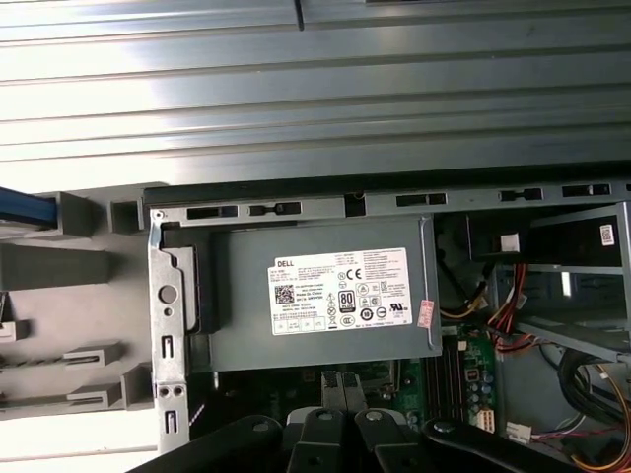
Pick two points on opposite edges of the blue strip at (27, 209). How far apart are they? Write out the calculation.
Physical span ~ 2.3 cm
Opposite edges: (25, 222), (30, 194)
Apparent span = sqrt((30 - 25)**2 + (222 - 194)**2) = 28 px
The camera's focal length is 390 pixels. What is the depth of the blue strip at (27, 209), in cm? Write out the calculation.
Depth = focal length * physical span / apparent span = 390 * 2.3 / 28 = 32.0 cm
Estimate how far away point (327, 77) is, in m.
0.384
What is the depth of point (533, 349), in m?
0.365
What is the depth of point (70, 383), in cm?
36.1
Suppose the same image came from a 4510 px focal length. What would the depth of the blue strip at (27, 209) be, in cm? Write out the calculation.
Depth = focal length * physical span / apparent span = 4510 * 2.3 / 28 = 370.5 cm
